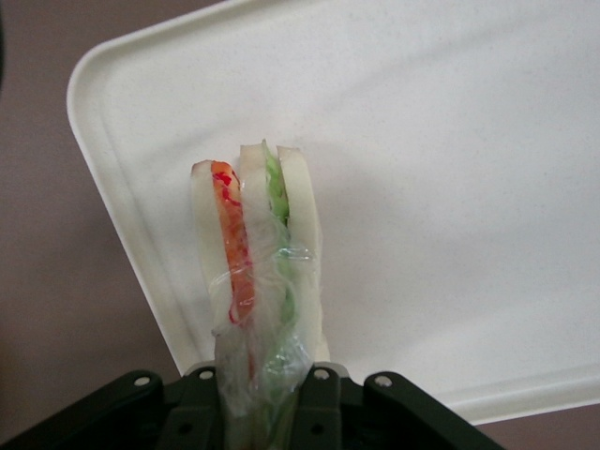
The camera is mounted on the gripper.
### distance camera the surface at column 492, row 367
approximately 9.1 in

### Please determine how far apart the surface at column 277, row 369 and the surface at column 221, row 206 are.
approximately 2.8 in

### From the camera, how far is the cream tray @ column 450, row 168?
approximately 7.7 in

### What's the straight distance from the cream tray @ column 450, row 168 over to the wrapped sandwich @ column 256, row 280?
approximately 4.9 in

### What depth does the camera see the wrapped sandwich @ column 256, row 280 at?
approximately 5.2 in

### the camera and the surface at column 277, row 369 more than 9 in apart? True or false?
false

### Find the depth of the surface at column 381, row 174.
approximately 7.7 in

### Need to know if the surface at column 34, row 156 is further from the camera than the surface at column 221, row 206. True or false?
true

